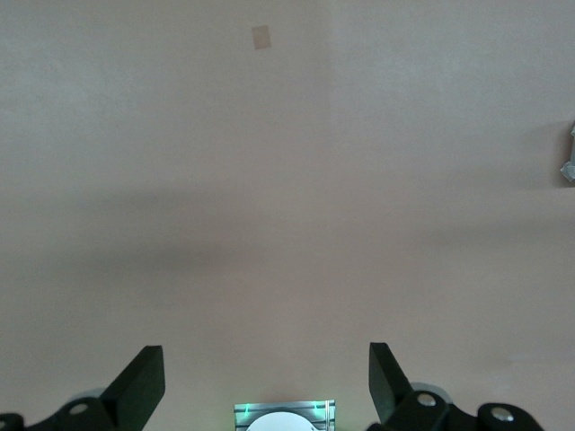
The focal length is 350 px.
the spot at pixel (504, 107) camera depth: 52.8 centimetres
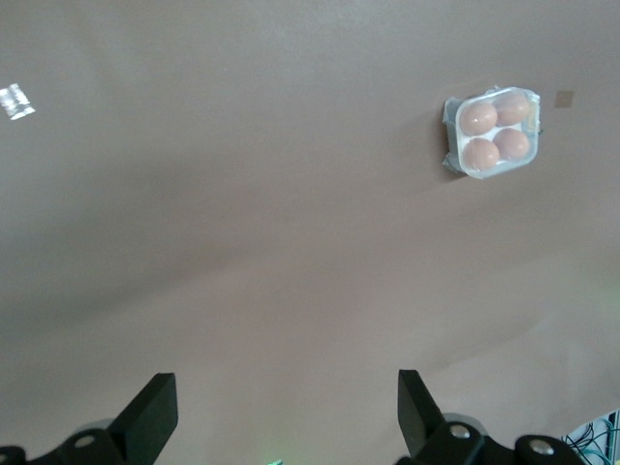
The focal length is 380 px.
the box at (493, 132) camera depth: 49.8 centimetres
